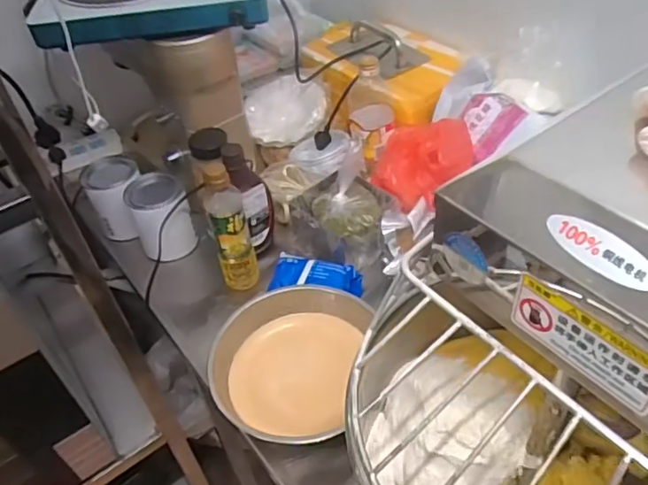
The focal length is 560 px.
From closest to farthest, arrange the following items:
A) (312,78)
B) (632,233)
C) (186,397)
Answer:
(632,233) < (312,78) < (186,397)

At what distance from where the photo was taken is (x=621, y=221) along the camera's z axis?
0.308 metres

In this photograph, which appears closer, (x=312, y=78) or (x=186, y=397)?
(x=312, y=78)

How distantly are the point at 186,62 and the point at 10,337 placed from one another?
1.525 ft

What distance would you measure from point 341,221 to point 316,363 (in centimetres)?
22.0

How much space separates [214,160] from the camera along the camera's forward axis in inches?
33.43

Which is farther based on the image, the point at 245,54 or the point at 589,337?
the point at 245,54

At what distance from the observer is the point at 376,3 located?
1.408m

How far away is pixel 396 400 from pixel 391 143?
54.6cm

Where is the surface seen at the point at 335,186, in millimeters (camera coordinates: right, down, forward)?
(20, -94, 941)

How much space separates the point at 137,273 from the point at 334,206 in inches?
14.88

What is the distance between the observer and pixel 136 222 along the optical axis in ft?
3.056

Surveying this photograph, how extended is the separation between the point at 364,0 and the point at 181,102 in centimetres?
69.1

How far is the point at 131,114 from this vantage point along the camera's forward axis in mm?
1210

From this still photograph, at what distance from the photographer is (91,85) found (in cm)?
113.0

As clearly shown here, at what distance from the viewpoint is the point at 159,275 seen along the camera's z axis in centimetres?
92.4

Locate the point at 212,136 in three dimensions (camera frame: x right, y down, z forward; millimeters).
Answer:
(-178, -168, 892)

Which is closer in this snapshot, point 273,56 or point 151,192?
point 151,192

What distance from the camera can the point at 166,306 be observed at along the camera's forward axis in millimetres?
941

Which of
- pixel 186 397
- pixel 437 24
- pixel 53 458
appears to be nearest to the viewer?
pixel 53 458

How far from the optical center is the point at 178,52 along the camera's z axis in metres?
0.858

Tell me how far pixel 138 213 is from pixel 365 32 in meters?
0.606

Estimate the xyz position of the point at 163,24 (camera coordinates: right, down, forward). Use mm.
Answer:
(-252, -342, 880)
